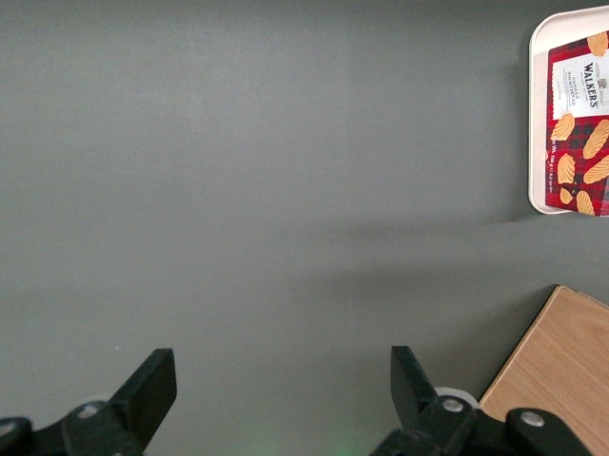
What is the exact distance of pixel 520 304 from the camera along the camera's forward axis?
57.9cm

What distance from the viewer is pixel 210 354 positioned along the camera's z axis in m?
0.60

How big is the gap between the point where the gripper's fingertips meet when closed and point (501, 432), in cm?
9.2

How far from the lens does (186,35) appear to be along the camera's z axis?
0.48 m

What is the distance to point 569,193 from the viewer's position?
0.50m

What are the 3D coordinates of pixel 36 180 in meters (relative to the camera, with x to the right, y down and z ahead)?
(-0.389, -0.075, 0.527)

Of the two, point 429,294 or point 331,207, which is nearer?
point 331,207

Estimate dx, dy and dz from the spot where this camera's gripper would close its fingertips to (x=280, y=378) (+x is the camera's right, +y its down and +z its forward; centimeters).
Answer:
(-3.2, 18.9, 44.6)

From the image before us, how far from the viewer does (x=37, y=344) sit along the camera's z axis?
593 mm

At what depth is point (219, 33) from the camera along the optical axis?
1.576 feet

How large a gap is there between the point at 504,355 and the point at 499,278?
0.452 feet

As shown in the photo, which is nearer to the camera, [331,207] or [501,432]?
[501,432]

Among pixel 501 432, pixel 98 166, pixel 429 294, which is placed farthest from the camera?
pixel 429 294

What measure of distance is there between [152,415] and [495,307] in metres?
0.57

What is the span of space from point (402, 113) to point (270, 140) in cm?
18.6

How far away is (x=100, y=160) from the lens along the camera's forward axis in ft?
1.71

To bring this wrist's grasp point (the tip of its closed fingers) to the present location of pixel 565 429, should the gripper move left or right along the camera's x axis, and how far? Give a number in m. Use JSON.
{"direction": "right", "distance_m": 0.077}

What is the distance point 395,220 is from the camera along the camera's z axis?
54.4 cm

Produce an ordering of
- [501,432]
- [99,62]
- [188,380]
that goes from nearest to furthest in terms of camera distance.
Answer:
[501,432], [99,62], [188,380]

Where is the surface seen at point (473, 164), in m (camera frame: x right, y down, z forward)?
(0.237, -0.098, 0.525)

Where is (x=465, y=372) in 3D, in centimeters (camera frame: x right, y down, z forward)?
(26.3, 23.2, 60.8)

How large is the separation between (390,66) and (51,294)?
60.7cm

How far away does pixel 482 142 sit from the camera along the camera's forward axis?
0.52m

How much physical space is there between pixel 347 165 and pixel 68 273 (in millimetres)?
454

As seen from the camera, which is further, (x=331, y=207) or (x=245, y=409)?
(x=245, y=409)

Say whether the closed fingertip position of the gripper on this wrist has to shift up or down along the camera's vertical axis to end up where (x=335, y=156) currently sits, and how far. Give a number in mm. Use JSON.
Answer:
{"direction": "up", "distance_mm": 161}

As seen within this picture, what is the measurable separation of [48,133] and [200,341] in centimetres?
37.5
